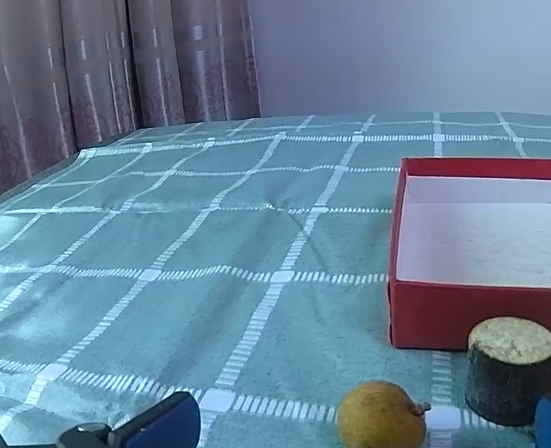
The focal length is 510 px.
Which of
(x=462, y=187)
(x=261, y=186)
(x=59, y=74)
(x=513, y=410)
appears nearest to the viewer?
(x=513, y=410)

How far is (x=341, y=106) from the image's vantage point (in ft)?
4.383

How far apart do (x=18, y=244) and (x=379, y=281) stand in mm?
307

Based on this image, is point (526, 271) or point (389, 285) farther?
point (526, 271)

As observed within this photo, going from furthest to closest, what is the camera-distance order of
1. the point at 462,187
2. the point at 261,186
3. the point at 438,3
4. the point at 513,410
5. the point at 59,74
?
the point at 438,3 > the point at 59,74 > the point at 261,186 > the point at 462,187 > the point at 513,410

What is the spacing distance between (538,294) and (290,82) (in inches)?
50.62

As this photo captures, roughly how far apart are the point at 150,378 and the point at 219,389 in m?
0.034

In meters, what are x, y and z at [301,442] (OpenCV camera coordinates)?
(0.007, 0.078, 0.172)

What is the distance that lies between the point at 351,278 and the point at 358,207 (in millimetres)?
110

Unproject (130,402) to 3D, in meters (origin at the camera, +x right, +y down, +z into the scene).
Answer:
(-0.064, 0.073, 0.202)

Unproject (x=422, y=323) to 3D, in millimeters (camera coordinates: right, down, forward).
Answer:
(61, 42, 205)

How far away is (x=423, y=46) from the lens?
1.165m

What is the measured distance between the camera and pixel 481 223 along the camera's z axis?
0.323 m

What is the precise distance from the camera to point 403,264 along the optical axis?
28.5cm

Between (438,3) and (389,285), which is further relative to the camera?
(438,3)

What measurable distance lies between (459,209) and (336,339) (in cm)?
16.7

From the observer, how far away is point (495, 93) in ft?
3.648

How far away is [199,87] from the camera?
1.313 meters

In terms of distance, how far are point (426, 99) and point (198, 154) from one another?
2.653ft

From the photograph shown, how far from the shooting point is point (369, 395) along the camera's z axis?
159 mm

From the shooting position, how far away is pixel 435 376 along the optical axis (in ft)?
0.642

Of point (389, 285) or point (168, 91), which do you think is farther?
point (168, 91)

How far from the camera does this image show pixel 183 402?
0.422 ft
